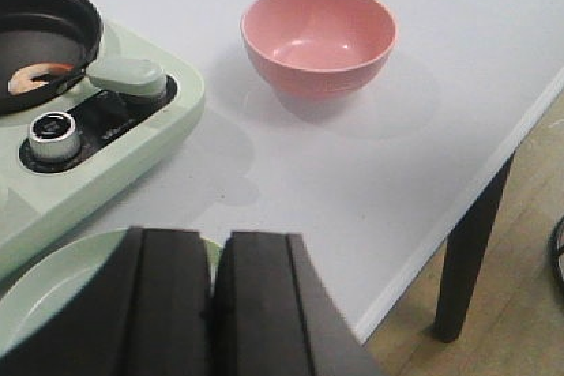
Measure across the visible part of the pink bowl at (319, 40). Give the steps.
Real span ≈ 12.7 cm
Edge pixels: (245, 42), (394, 42)
Span in the image = 394 - 245 = 149 px
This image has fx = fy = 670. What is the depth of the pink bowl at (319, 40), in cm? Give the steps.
Depth = focal length · real span / span in the image = 670 · 12.7 / 149 = 57.1 cm
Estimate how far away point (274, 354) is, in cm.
8.0
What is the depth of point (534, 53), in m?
0.638
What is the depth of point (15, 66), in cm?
55.1
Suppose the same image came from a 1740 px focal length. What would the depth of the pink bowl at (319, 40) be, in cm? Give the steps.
Depth = focal length · real span / span in the image = 1740 · 12.7 / 149 = 148.3 cm
